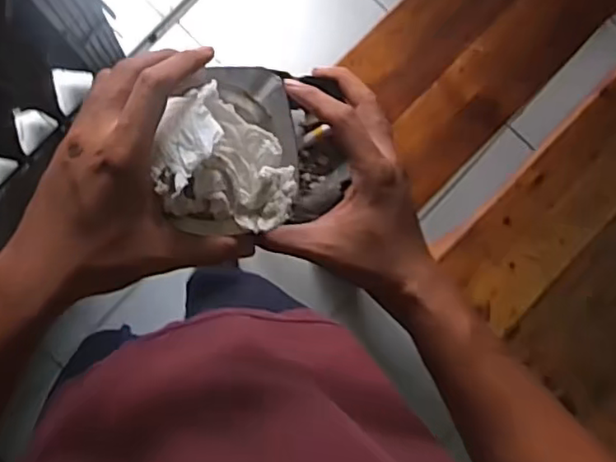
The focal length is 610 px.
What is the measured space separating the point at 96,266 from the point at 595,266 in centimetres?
73.9

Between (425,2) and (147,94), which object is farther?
(425,2)

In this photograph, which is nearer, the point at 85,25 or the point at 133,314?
the point at 85,25

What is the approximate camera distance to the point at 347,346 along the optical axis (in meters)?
0.636

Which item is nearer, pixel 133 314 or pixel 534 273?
pixel 534 273

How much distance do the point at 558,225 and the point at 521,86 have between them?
37.3 cm

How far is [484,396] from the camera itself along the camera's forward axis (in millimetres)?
443

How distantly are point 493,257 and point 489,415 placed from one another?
440 mm

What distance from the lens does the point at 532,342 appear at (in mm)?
865

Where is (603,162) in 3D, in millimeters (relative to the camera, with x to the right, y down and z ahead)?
(385, -96, 868)

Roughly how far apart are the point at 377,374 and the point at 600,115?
1.659 ft

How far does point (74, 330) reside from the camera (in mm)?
1329

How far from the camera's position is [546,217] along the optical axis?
86.8cm

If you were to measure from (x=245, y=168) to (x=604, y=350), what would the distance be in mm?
696

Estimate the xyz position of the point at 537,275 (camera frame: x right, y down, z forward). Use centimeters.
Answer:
(29.6, 5.3, 87.1)

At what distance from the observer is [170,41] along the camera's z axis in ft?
4.688

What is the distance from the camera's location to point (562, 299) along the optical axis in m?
0.879

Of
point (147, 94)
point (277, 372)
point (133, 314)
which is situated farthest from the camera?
point (133, 314)

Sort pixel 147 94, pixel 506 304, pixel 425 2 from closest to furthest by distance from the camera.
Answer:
pixel 147 94 < pixel 506 304 < pixel 425 2

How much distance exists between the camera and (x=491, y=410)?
1.454 feet

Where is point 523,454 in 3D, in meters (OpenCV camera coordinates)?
(0.134, 0.139, 0.436)

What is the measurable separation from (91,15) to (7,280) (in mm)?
822

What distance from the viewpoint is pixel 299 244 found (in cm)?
43.4
